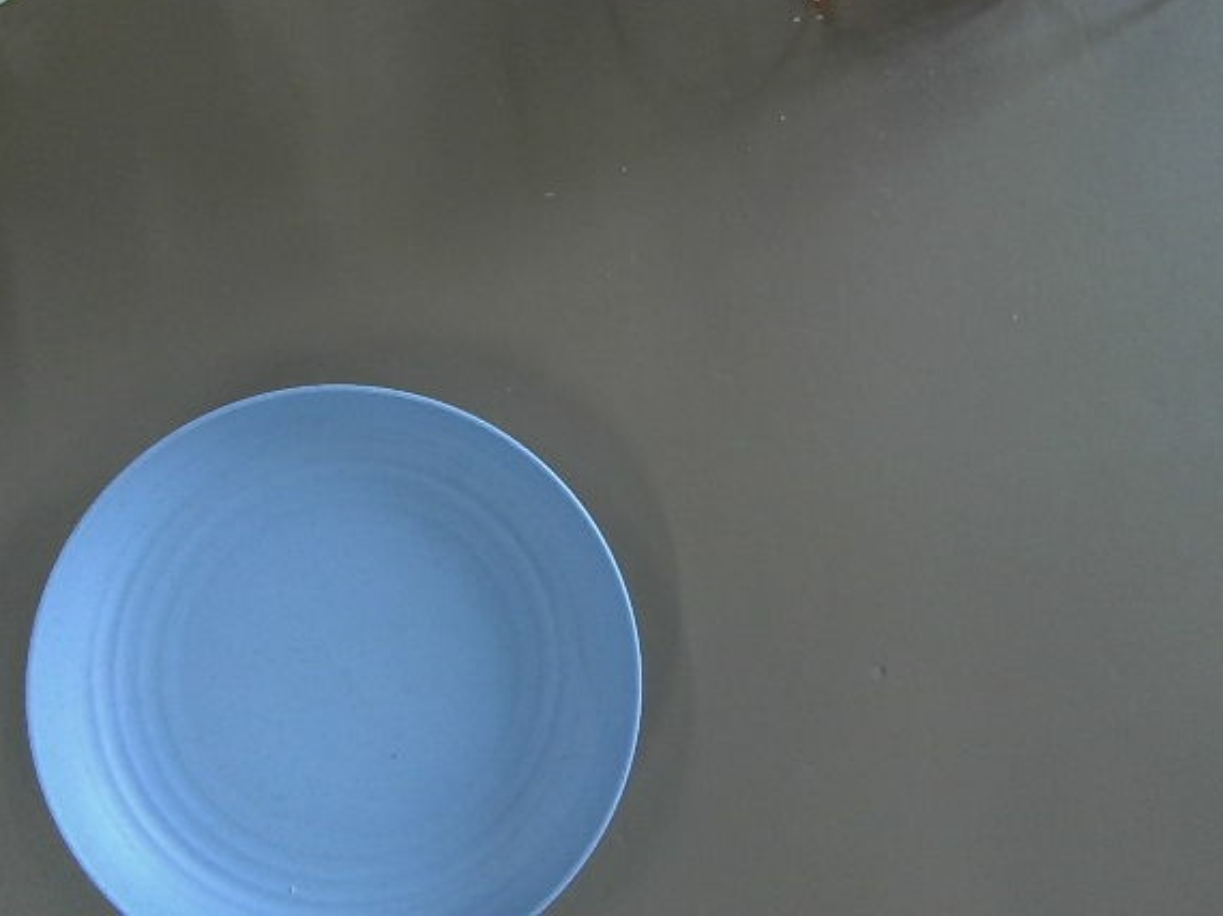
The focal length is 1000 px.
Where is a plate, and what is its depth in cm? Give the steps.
Position in the image: (333, 668)
Opposite edges: (31, 649), (638, 649)
Size in pixels = 638 - 31 = 607 px
Actual size ≈ 22.3 cm
Distance = focal length × actual size / size in pixels = 1000 × 22.3 / 607 = 36.7 cm
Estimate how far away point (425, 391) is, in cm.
40.0
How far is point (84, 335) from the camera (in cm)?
39.1
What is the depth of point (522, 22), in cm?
40.1
